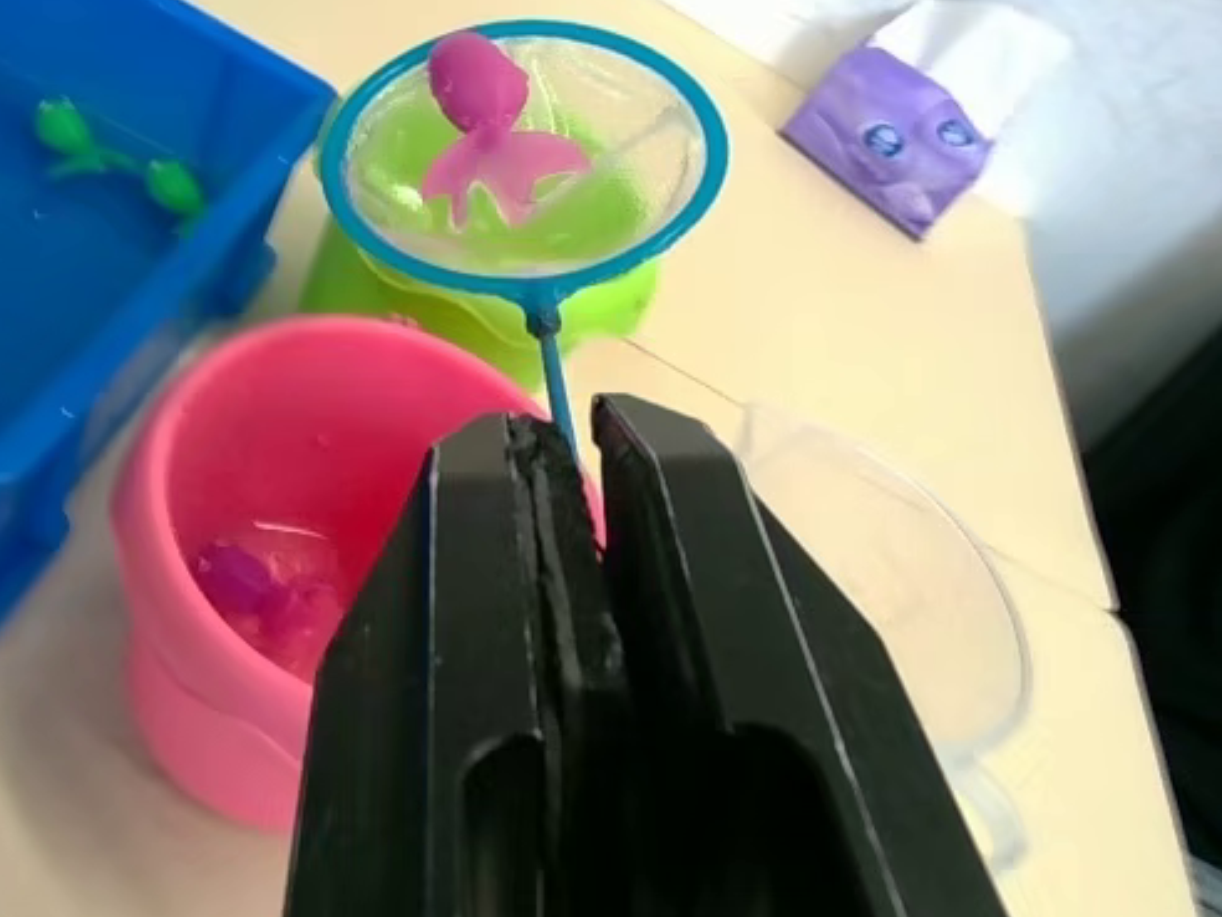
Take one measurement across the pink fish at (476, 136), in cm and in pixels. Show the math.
Real span ≈ 2.9 cm
Edge pixels: (430, 81), (532, 203)
Span in the image = √((532 − 430)² + (203 − 81)²) = 159 px
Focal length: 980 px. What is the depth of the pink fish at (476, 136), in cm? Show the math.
Distance from the camera = focal length × real span / span in the image = 980 × 2.9 / 159 = 17.9 cm
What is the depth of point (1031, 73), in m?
0.696
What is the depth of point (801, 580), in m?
0.066
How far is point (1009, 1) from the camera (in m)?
0.691
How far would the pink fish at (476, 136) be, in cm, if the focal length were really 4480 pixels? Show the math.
Distance from the camera = focal length × real span / span in the image = 4480 × 2.9 / 159 = 81.7 cm
